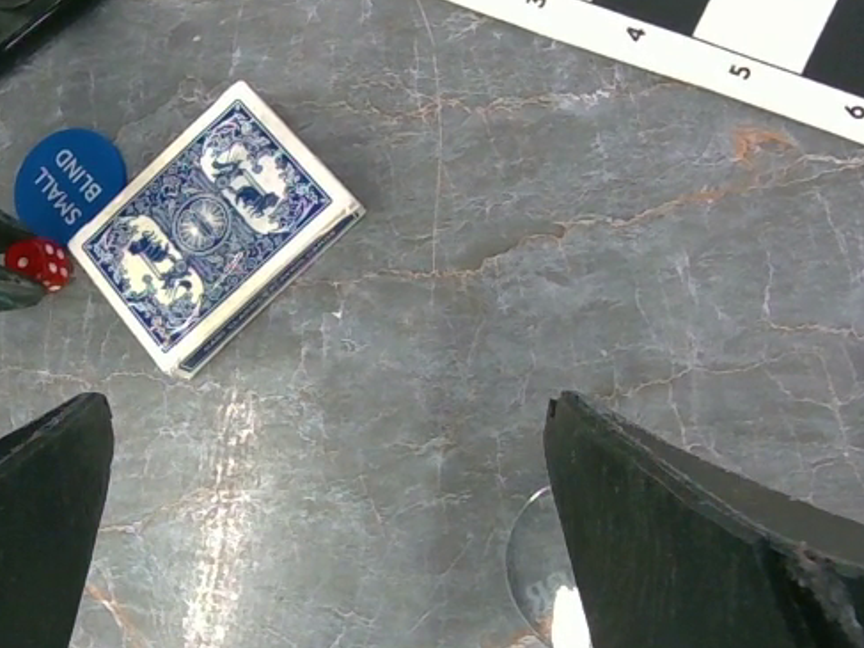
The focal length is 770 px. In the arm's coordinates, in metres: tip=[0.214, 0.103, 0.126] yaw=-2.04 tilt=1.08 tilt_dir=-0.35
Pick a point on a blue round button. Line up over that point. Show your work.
Blue round button: pixel (70, 180)
Where the gripper would land: (409, 429)
Offset right in the image ≈ -0.132 m
Offset up in the image ≈ 0.100 m
Image right, in the arm's axes = (cos(yaw), sin(yaw)) = (cos(-2.04), sin(-2.04)) = (-0.452, -0.892)
Image up, in the arm's axes = (-sin(yaw), cos(yaw)) = (0.892, -0.452)
Move = offset right × image right + offset up × image up = -0.132 × (-0.452, -0.892) + 0.100 × (0.892, -0.452) = (0.149, 0.073) m
New position = tip + move = (0.214, 0.103) + (0.149, 0.073) = (0.363, 0.176) m
Length of the move = √(0.149² + 0.073²) = 0.166 m
Already lined up (within 0.02 m)? 0.166 ≥ 0.02, so no
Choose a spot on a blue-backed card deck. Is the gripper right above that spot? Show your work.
Blue-backed card deck: pixel (236, 206)
Where the gripper would land: (409, 429)
Offset right in the image ≈ -0.056 m
Offset up in the image ≈ 0.078 m
Image right, in the arm's axes = (cos(yaw), sin(yaw)) = (cos(-2.04), sin(-2.04)) = (-0.452, -0.892)
Image up, in the arm's axes = (-sin(yaw), cos(yaw)) = (0.892, -0.452)
Move = offset right × image right + offset up × image up = -0.056 × (-0.452, -0.892) + 0.078 × (0.892, -0.452) = (0.095, 0.015) m
New position = tip + move = (0.214, 0.103) + (0.095, 0.015) = (0.309, 0.118) m
Length of the move = √(0.095² + 0.015²) = 0.096 m
Lined up (within 0.02 m)? 0.096 ≥ 0.02, so no
